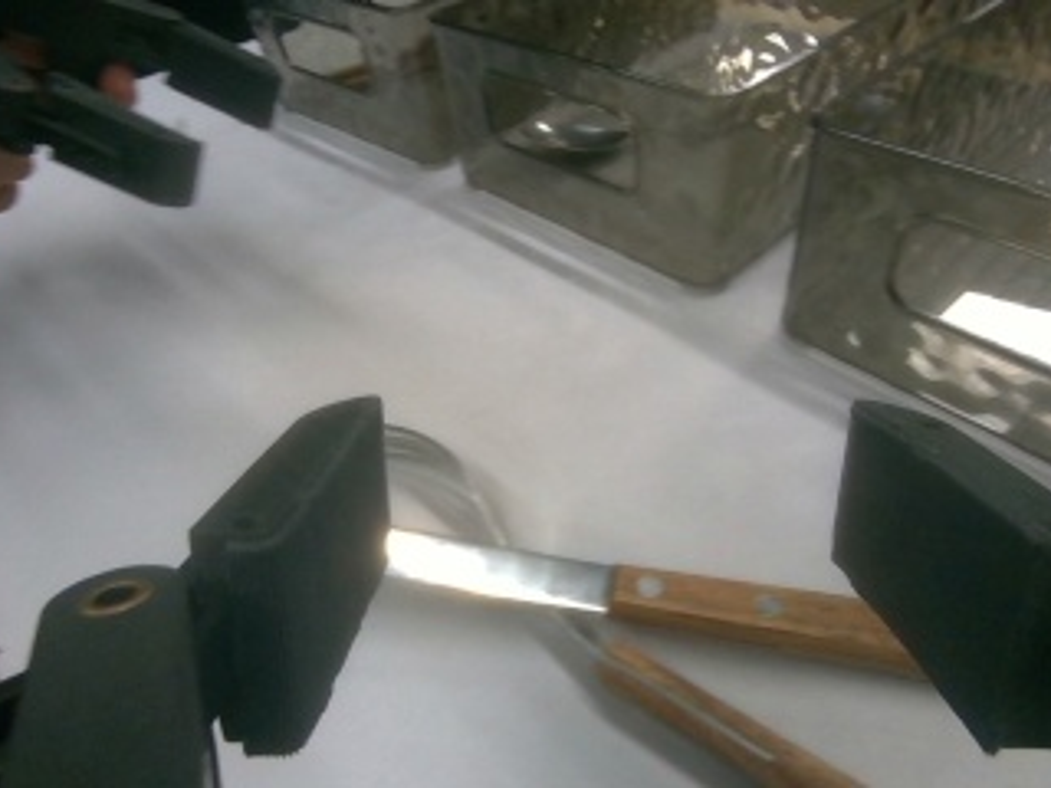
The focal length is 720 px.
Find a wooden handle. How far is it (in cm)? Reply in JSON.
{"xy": [740, 740], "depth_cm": 14.6}
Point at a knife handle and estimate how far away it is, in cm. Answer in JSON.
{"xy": [803, 622], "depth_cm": 16.2}
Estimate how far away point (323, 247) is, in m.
0.318
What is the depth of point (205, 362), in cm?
26.8
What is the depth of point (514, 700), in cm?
16.8
